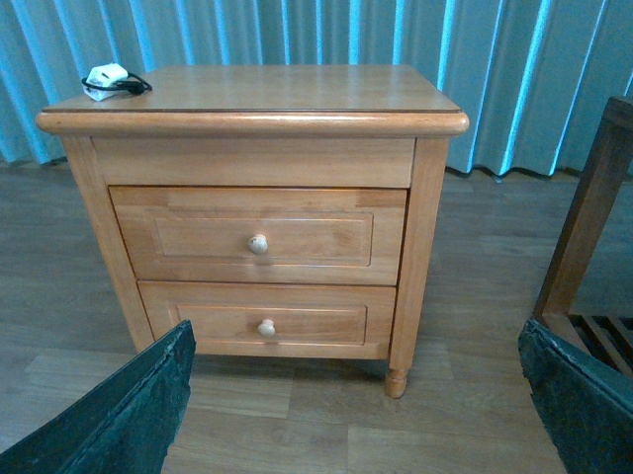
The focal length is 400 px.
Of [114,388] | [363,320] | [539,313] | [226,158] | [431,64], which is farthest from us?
[431,64]

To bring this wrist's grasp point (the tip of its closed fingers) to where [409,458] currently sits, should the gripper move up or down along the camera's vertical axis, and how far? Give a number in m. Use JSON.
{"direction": "down", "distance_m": 0.306}

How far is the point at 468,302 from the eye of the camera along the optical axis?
2.931ft

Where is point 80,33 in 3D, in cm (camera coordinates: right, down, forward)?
(-82.6, -72.9, 135.8)

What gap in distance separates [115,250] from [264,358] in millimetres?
360

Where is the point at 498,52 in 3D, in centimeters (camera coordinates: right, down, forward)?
(61.0, -63.7, 131.1)

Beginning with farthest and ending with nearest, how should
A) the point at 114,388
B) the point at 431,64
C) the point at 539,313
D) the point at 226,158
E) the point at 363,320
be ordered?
1. the point at 431,64
2. the point at 539,313
3. the point at 363,320
4. the point at 226,158
5. the point at 114,388

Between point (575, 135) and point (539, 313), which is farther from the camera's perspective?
point (575, 135)

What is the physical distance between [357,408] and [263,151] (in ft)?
1.52

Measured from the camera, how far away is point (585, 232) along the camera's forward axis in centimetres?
67.0

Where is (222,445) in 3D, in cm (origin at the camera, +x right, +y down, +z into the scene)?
(-15.0, 32.1, 61.4)

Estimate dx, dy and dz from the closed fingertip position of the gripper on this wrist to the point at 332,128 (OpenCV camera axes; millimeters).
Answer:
(8, -144, 321)

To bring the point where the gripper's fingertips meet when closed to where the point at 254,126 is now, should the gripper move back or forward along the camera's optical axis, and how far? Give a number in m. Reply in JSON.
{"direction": "forward", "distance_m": 0.323}

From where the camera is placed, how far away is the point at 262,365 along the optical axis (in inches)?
29.41

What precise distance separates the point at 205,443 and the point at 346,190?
0.46 m

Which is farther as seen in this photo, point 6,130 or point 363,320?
point 6,130

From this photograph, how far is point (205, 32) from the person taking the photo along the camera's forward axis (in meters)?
1.33

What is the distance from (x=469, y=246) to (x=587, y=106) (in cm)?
73.4

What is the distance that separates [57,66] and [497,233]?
1633 mm

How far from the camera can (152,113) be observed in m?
0.43

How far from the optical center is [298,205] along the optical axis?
48.4 cm

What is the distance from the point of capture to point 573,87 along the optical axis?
4.197ft

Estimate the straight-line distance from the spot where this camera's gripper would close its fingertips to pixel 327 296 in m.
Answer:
0.46

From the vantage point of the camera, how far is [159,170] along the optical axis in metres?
0.47

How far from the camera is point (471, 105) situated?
1.39 metres

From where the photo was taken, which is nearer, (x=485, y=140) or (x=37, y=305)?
(x=37, y=305)

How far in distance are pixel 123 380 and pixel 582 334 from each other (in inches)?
34.11
